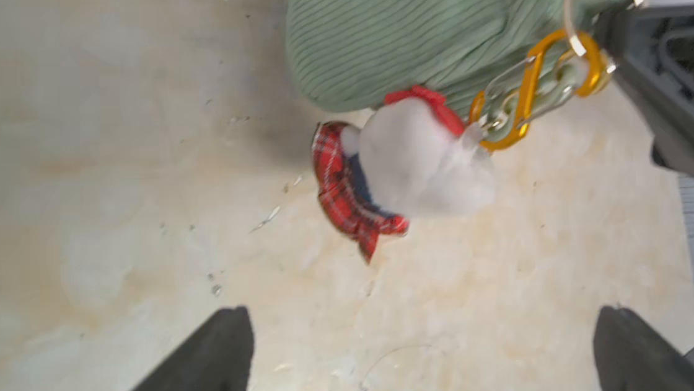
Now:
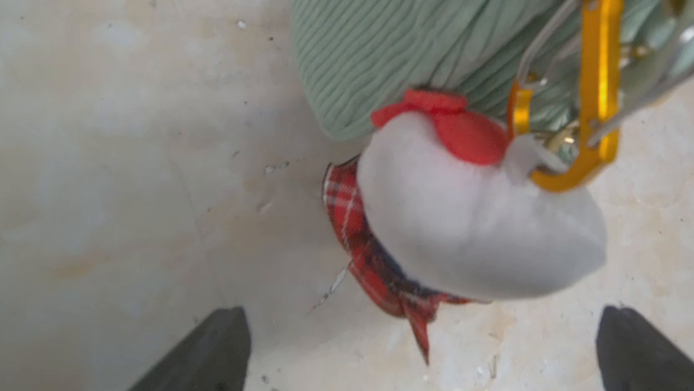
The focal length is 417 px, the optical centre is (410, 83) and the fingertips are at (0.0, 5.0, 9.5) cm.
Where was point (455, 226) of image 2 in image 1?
[432, 165]
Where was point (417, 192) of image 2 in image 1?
[419, 142]
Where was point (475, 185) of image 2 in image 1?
[447, 144]
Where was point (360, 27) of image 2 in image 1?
[371, 38]
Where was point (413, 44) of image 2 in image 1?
[419, 59]
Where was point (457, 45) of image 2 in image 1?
[450, 67]
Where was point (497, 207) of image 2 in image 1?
[454, 159]
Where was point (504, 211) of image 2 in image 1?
[457, 161]
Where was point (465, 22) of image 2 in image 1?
[460, 56]
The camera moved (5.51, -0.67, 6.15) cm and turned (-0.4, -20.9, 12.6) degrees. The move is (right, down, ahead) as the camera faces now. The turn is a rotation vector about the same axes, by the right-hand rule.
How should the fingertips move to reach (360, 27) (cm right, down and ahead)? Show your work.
Match in image 1: (371, 38)
Lens distortion: small
Corrected for the turn = (371, 38) rotated by (0.4, 20.9, -12.6) degrees = (515, 26)
Shift in x = 515 - 360 = 155 px
Pixels from centre = 515 - 410 = 105 px
Depth = (focal length * move right - pixels from centre * move ahead) / shift = (417 * 5.51 - 105 * 6.15) / 155 = (2297.67 - 645.75) / 155 = 1651.92 / 155 = 10.7 cm
Right of the camera = (x - centre x) * depth / focal length = (360 - 410) * 10.7 / 417 = -1.3 cm
Down from the camera = (y - centre y) * depth / focal length = (27 - 83) * 10.7 / 417 = -1.4 cm
Offset = (right, down, depth) - fingertips = (-1.3, -1.4, 10.7) - (0.0, 5.0, 9.5) = (-1.3, -6.4, 1.2) cm
Between the fingers? no
